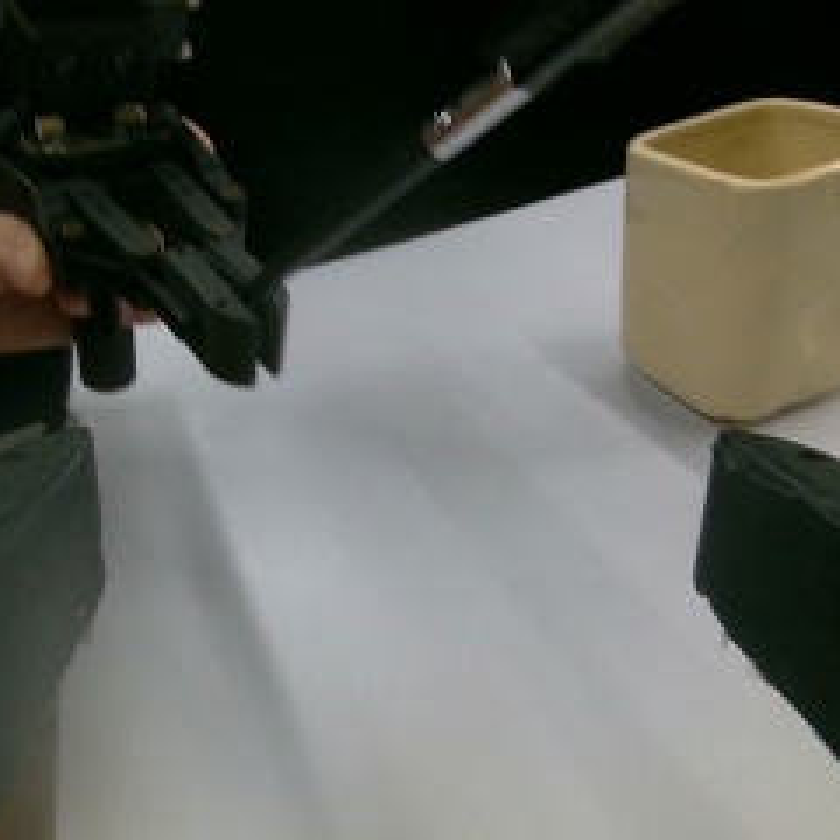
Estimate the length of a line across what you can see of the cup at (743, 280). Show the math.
True size ≈ 13.7 cm
Edges: (710, 414), (789, 98)
Apparent size = √((789 - 710)² + (414 - 98)²) = 326 px
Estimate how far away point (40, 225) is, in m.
0.229
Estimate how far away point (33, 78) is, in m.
0.232
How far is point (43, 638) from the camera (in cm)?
7.8
